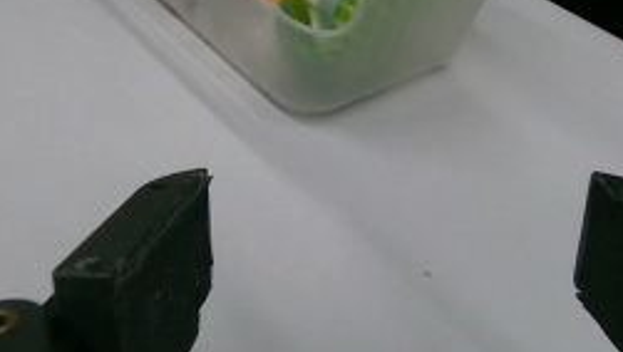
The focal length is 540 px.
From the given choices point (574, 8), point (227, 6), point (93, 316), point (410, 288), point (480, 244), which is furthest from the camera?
point (574, 8)

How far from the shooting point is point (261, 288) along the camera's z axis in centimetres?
18.6

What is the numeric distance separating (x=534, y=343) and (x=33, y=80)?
23.0 cm

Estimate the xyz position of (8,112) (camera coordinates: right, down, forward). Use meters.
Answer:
(-0.123, -0.026, 0.225)

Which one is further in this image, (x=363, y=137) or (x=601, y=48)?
(x=601, y=48)

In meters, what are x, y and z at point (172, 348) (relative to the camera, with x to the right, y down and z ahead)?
(-0.020, 0.026, 0.082)

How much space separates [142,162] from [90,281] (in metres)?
0.160

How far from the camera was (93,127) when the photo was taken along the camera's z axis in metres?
0.227

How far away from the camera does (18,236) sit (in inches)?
7.28

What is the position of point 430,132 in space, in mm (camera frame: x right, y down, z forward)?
(59, -22, 266)

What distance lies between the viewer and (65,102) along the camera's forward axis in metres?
0.234

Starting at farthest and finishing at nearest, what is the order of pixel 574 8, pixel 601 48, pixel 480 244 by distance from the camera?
pixel 574 8 > pixel 601 48 > pixel 480 244

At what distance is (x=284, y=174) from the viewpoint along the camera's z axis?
22.7 cm

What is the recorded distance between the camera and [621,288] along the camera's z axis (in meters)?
0.084

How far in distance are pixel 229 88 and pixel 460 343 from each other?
155 mm

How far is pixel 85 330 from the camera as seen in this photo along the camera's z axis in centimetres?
6.7

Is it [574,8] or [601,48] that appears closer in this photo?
[601,48]

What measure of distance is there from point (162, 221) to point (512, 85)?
0.922 ft

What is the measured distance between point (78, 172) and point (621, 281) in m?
0.186

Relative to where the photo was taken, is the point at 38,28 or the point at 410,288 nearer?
the point at 410,288

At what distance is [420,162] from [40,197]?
0.512 feet

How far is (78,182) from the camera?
205mm

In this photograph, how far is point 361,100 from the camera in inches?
10.75
